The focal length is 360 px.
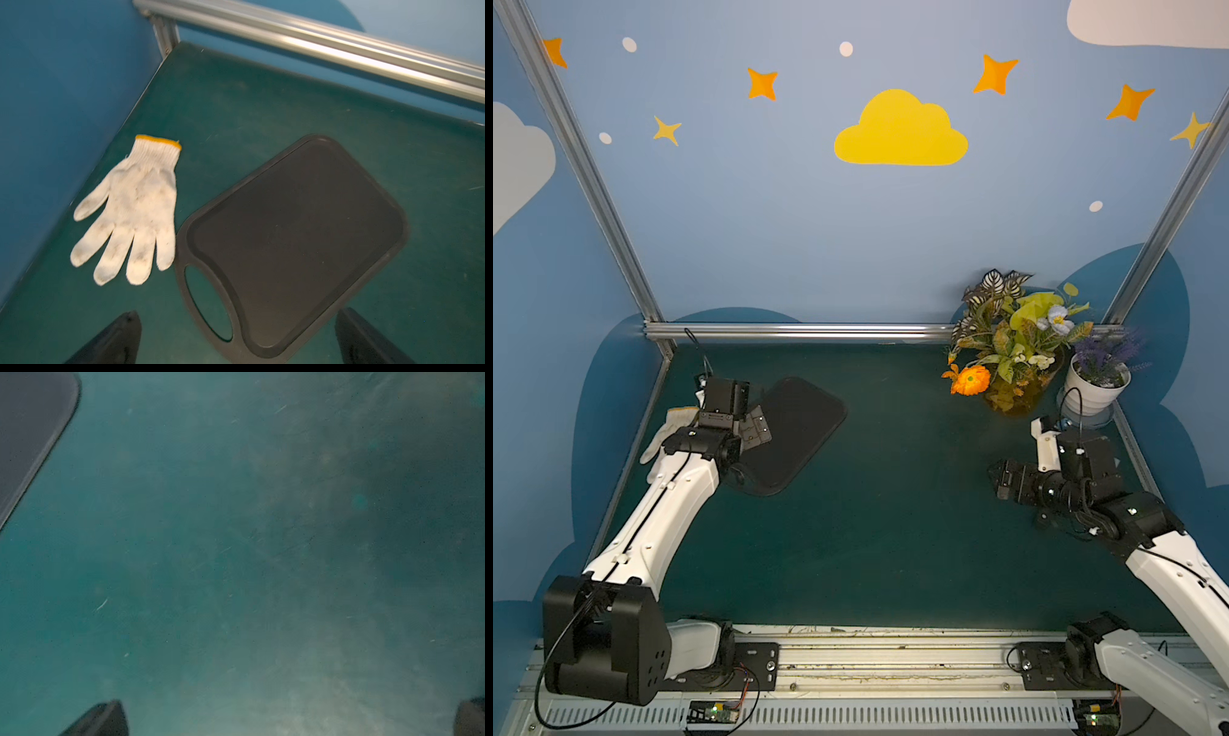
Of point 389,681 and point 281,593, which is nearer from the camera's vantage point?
point 389,681

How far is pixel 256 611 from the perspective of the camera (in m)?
0.289

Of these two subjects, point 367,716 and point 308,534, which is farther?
point 308,534

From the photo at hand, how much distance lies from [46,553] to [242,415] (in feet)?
0.798

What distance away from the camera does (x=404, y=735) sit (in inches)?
9.03

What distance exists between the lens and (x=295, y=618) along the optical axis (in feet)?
0.901

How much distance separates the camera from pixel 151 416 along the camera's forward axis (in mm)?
380

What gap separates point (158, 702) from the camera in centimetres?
30.9

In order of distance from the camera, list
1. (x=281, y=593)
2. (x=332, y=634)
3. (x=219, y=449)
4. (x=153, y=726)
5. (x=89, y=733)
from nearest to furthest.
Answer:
(x=89, y=733), (x=332, y=634), (x=281, y=593), (x=153, y=726), (x=219, y=449)

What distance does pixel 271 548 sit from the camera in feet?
0.965

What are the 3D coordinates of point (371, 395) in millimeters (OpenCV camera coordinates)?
(110, -125, 287)

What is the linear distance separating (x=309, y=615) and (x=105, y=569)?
0.204 meters

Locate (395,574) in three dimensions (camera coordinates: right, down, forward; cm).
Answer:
(11.3, 1.4, 25.1)

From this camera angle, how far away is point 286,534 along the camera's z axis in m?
0.291

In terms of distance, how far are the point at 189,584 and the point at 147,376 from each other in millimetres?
226

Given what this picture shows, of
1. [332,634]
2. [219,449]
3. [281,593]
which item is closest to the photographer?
[332,634]

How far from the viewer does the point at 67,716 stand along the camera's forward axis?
1.126ft

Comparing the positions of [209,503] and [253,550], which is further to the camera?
[209,503]

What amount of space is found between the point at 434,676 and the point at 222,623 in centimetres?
16.1

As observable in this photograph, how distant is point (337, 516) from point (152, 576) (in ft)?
0.569

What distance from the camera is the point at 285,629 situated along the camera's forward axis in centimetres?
27.6

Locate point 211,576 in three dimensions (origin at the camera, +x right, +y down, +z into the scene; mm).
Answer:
(-24, 17, 312)

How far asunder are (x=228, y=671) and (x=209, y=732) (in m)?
0.043
